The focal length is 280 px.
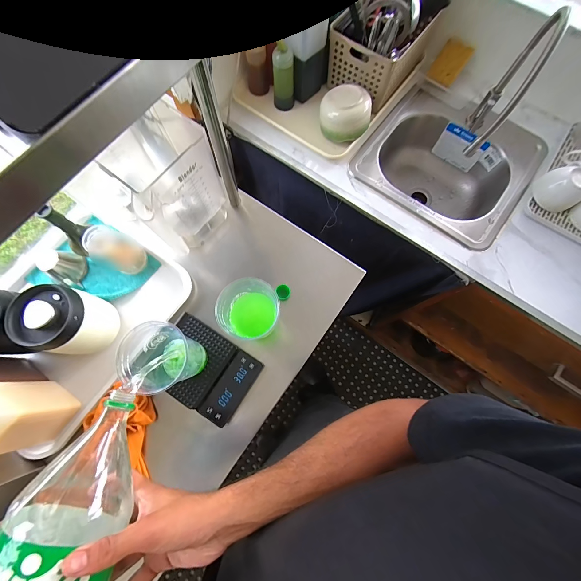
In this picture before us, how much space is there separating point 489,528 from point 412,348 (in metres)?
1.178

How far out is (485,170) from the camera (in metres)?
0.707

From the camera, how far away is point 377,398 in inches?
49.55

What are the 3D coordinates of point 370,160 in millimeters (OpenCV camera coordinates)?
(193, -310, 670)

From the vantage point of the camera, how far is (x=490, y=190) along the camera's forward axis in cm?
69.6

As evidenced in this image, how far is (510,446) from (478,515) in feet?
0.246

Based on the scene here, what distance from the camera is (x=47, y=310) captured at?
421 millimetres

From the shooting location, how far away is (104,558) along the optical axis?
0.233 meters

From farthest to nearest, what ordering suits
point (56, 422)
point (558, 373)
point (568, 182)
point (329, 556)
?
point (558, 373)
point (568, 182)
point (56, 422)
point (329, 556)

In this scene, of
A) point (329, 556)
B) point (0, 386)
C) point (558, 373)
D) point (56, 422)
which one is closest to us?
point (329, 556)

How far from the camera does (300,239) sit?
2.021 ft

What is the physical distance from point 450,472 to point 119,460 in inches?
12.52

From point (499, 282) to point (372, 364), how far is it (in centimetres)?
81.0

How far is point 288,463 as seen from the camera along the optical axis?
30.6 cm

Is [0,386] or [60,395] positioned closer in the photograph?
[0,386]

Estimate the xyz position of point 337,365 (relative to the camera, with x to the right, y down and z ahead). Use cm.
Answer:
(21.8, 35.1, 130.7)

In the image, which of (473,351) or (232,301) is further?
(473,351)

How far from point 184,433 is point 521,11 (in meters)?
1.129

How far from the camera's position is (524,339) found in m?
0.663

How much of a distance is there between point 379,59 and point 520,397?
1095mm

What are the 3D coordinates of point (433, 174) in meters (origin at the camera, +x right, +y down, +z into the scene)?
(0.405, -0.326, 0.791)

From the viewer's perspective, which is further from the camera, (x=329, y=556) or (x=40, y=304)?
(x=40, y=304)

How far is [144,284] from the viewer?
1.852 ft
